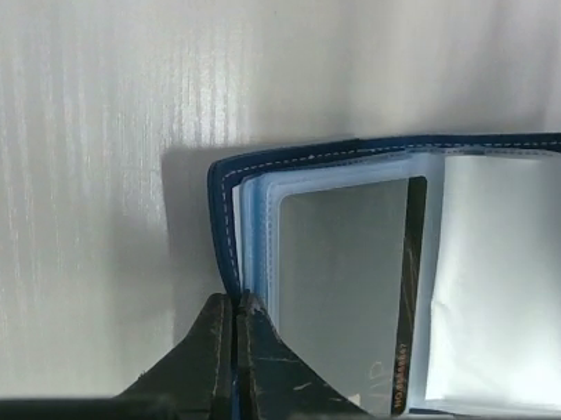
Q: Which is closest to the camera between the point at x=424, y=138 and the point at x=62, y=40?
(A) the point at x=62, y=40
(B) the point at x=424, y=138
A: A
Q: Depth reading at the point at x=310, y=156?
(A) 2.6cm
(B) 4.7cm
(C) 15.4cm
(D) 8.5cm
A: C
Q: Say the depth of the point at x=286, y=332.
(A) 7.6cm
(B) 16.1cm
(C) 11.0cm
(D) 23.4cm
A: B
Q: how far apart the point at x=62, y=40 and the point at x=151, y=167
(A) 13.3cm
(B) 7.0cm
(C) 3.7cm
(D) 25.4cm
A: C
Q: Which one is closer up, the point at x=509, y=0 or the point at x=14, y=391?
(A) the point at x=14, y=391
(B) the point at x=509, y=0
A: A
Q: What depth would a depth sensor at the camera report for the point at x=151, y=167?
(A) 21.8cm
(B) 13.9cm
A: B
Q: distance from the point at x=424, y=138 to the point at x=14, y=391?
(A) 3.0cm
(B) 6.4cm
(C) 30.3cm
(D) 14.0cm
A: D
